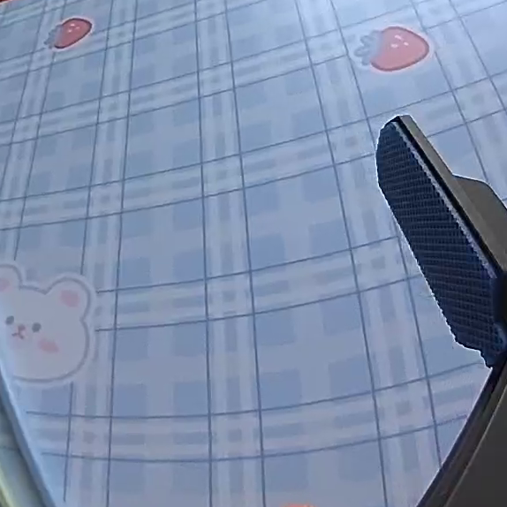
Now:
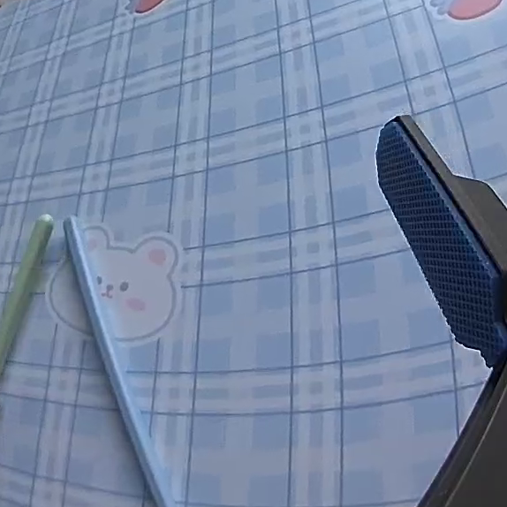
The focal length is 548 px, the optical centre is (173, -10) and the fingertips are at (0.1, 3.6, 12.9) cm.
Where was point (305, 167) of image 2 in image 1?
[221, 214]
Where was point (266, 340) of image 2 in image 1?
[183, 387]
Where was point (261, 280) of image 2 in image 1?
[177, 326]
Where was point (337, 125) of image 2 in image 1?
[256, 173]
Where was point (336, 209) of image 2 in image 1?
[252, 258]
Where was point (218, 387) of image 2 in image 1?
[135, 432]
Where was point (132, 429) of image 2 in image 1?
[35, 470]
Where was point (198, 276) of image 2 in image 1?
[112, 320]
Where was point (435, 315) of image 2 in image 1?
[357, 365]
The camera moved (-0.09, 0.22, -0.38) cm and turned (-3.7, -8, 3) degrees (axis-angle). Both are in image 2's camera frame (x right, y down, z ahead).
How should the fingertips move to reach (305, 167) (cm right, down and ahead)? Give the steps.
Same point in image 1: (221, 214)
Lens distortion: too large to triangulate
Depth by eye ≈ 19.4 cm
Right of the camera ≈ 4.9 cm
Down from the camera ≈ 6.6 cm
Offset = (right, down, depth) - fingertips = (4.9, 6.6, 19.4) - (0.1, 3.6, 12.9) = (4.8, 3.0, 6.5) cm
Between the fingers? no
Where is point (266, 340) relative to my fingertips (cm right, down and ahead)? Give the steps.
Same point in image 1: (183, 387)
Lens distortion: too large to triangulate
Depth by eye ≈ 15.2 cm
Right of the camera ≈ 3.0 cm
Down from the camera ≈ 11.5 cm
Offset = (right, down, depth) - fingertips = (3.0, 11.5, 15.2) - (0.1, 3.6, 12.9) = (2.9, 7.9, 2.3) cm
Between the fingers? no
